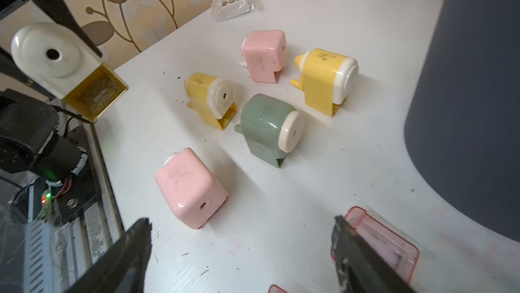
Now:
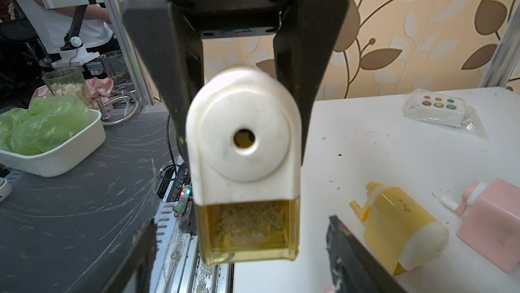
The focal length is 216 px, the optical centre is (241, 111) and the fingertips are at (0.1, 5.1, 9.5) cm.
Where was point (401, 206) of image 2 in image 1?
[198, 82]
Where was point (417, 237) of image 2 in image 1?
[210, 94]
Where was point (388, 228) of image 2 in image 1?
[200, 102]
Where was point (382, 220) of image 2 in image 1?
[196, 99]
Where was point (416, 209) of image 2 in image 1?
[206, 78]
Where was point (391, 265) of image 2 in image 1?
[217, 123]
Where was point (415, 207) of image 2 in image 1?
[205, 77]
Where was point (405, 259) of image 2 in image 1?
[216, 113]
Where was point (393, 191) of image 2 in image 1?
[193, 76]
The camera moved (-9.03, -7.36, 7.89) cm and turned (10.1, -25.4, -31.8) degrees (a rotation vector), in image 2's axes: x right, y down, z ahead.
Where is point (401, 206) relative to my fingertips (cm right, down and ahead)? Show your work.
In image 1: (198, 82)
Lens distortion: small
With the camera's turn undone = (198, 82) rotated by (-10.1, 25.4, 31.8) degrees = (302, 127)
Disparity in x = 302 − 401 = -99 px
Pixels from centre = 302 − 241 = 61 px
Depth = (focal length × move right − pixels from centre × move ahead) ÷ disparity = (216 × (-9.03) − 61 × 7.89) ÷ (-99) = (-1950.48 − 481.29) ÷ (-99) = -2431.77 ÷ (-99) = 24.6 cm
Right of the camera ≈ 18.3 cm
Down from the camera ≈ 10.1 cm
Offset = (right, down, depth) − fingertips = (18.3, 10.1, 24.6) − (0.1, 5.1, 9.5) = (18.2, 5.0, 15.1) cm
Would the fingertips close on that exact spot? no
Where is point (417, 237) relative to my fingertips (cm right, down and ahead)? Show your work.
In image 1: (210, 94)
Lens distortion: small
With the camera's turn undone = (210, 94) rotated by (-10.1, 25.4, 31.8) degrees = (307, 144)
Disparity in x = 307 − 417 = -110 px
Pixels from centre = 307 − 241 = 66 px
Depth = (focal length × move right − pixels from centre × move ahead) ÷ disparity = (216 × (-9.03) − 66 × 7.89) ÷ (-110) = (-1950.48 − 520.74) ÷ (-110) = -2471.22 ÷ (-110) = 22.5 cm
Right of the camera ≈ 18.4 cm
Down from the camera ≈ 12.3 cm
Offset = (right, down, depth) − fingertips = (18.4, 12.3, 22.5) − (0.1, 5.1, 9.5) = (18.3, 7.2, 13.0) cm
Would the fingertips close on that exact spot? no
